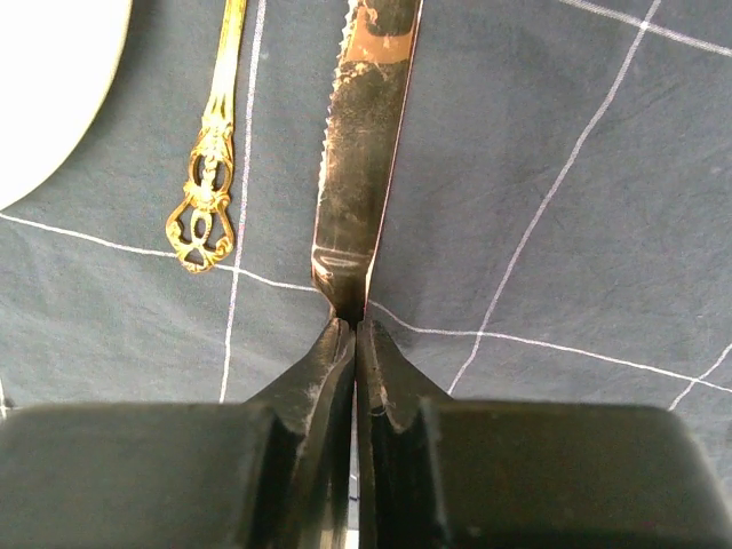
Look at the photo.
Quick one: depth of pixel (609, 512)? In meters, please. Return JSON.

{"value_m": 0.028}

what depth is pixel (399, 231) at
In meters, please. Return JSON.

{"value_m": 0.137}

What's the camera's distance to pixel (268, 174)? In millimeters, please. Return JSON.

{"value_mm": 128}

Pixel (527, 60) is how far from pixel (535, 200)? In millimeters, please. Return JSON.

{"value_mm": 39}

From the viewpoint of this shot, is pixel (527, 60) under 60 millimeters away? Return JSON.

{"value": false}

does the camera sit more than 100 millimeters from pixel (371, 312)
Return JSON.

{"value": true}

